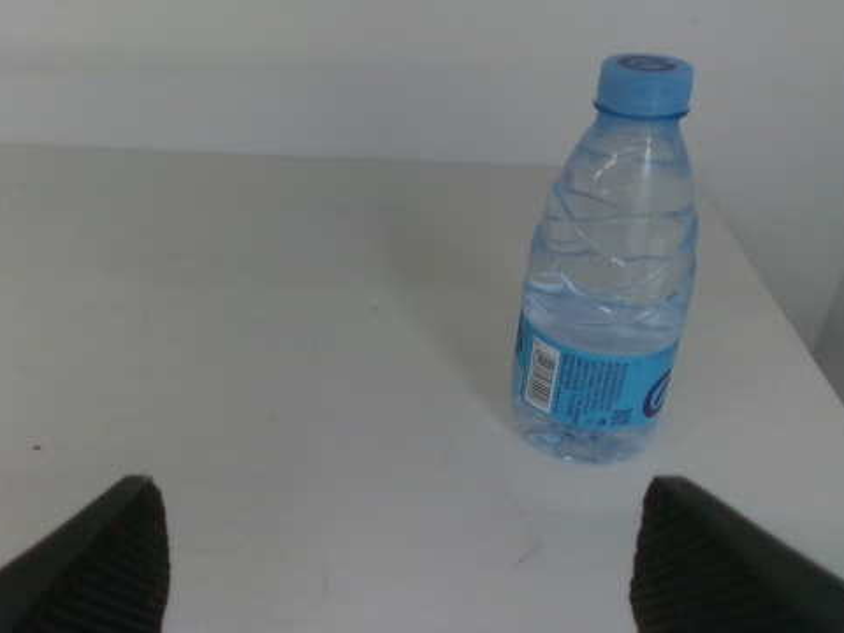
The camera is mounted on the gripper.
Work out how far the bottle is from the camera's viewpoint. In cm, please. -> 29 centimeters
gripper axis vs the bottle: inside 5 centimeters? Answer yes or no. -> no
